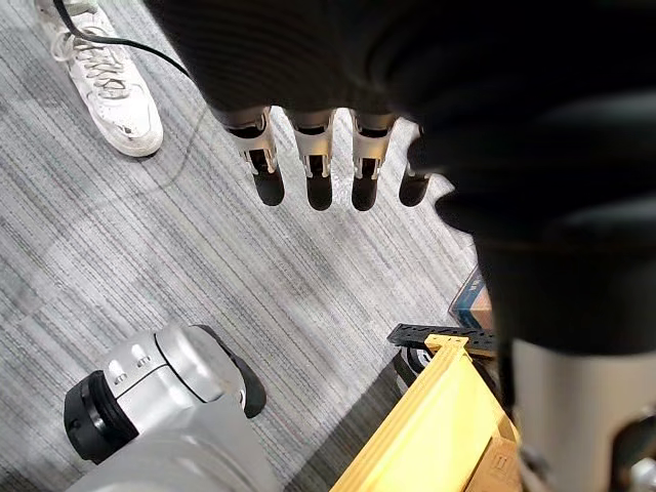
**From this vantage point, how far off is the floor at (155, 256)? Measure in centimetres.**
49.8 cm.

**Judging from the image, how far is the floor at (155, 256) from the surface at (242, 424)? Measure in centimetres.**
37.9 cm.

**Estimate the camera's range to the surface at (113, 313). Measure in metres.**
0.464 m.

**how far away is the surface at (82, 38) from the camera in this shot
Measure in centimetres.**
48.2 cm.

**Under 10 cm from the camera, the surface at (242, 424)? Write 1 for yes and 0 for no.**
0

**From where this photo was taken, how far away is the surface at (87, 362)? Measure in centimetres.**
44.3 cm.

